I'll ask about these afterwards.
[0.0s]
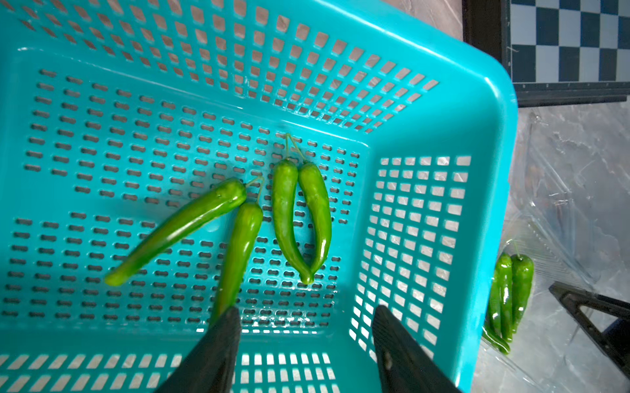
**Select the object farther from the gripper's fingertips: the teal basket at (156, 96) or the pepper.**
the teal basket

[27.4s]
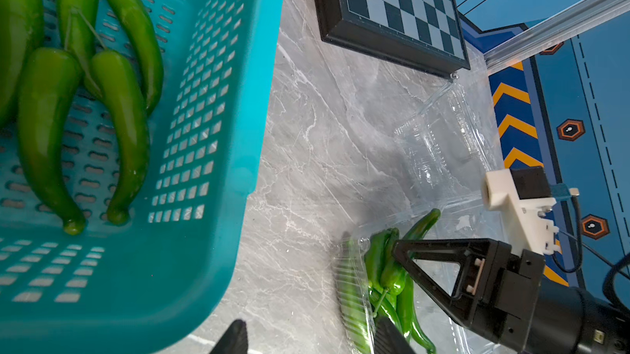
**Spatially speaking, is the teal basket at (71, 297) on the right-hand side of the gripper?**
nope

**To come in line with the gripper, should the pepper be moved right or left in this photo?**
right

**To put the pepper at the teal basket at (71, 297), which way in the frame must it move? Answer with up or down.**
down

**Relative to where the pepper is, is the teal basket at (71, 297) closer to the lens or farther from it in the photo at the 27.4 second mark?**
closer

